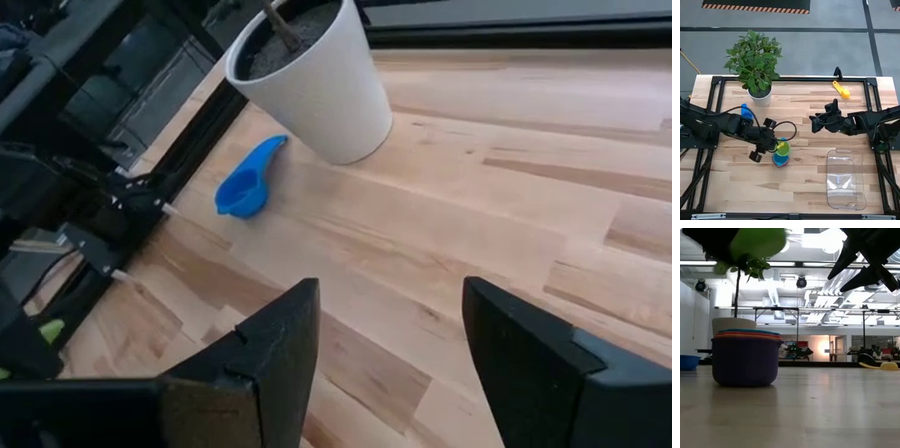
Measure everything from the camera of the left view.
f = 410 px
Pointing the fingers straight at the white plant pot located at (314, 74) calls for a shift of 4.6 centimeters left and 5.5 centimeters up.
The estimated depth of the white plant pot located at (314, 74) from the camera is 33.0 centimeters.
